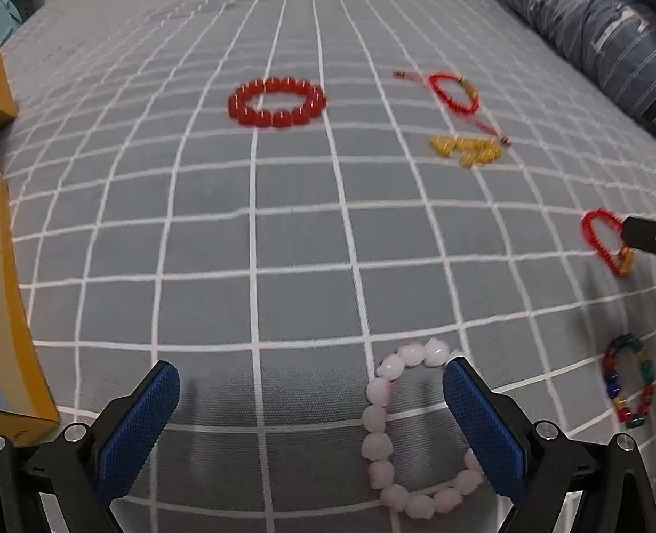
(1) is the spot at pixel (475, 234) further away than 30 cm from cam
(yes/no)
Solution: no
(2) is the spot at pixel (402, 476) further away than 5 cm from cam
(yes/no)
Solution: yes
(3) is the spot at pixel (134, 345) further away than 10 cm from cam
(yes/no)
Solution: yes
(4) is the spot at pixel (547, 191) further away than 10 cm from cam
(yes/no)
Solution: yes
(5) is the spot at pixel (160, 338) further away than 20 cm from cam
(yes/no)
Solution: no
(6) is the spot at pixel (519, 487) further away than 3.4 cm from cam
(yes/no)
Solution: yes
